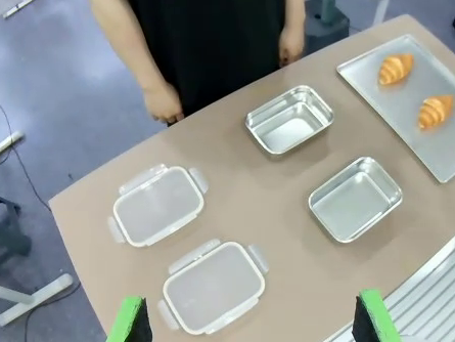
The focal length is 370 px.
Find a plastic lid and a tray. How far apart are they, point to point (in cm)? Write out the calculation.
Plastic lid: at (167, 202), depth ≈ 79.2 cm
Tray: at (449, 147), depth ≈ 84.2 cm
Gap in the image plane ≈ 69.6 cm
Depth gap = 84.2 − 79.2 = 5.0 cm
Total distance = √(gap in the image plane² + depth gap²) = √(69.6² + 5.0²) = 69.8 cm
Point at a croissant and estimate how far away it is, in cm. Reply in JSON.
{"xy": [438, 108], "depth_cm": 83.2}
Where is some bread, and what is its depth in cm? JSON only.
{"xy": [397, 66], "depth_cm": 88.5}
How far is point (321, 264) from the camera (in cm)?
74.3
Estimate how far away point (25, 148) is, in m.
1.886
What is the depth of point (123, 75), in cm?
206.6
